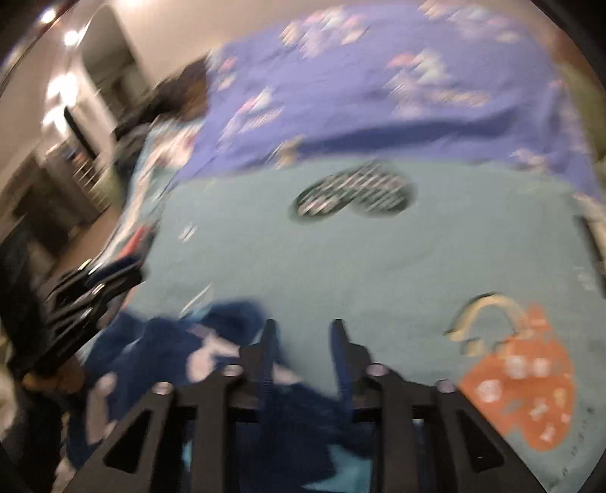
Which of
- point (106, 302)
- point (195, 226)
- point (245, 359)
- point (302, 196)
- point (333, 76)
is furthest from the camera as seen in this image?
point (333, 76)

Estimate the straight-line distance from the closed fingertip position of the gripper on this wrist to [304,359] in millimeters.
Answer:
57

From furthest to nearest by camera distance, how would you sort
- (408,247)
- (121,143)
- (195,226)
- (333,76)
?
(121,143)
(333,76)
(195,226)
(408,247)

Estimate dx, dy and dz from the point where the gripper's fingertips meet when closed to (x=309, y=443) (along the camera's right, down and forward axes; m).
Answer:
(0.002, 0.059, -0.030)

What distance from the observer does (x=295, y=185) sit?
321 mm

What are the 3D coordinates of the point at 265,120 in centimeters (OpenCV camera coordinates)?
(-11.8, -44.8, 61.7)

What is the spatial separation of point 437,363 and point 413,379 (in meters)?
0.02

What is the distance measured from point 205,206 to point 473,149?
1.825 feet

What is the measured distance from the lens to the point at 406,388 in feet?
0.21

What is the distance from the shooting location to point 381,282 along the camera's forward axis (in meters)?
0.19

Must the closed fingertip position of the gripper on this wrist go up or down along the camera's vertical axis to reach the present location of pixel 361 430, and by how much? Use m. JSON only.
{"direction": "down", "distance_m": 0.054}

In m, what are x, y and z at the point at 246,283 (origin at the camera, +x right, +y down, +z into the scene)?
(-0.058, 0.018, 0.236)

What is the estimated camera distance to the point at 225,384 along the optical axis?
0.220ft

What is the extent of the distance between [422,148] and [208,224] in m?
0.44

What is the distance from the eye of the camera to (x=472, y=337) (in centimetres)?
13.8

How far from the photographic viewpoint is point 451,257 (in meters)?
0.18

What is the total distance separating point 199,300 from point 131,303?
0.536 feet

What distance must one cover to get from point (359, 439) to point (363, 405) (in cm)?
6.3

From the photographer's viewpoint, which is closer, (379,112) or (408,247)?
(408,247)

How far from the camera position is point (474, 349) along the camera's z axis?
0.13 metres

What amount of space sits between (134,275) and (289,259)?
0.15m

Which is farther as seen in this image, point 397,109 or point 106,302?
point 397,109

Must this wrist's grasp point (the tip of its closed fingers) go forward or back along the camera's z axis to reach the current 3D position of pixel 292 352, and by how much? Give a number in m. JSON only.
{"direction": "forward", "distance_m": 0.050}

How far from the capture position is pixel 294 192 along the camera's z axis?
30.8 cm

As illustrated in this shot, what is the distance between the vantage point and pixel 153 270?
0.32m

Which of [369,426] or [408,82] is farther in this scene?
[408,82]

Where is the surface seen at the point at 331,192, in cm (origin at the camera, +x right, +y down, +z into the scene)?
(3.5, -9.1, 28.4)
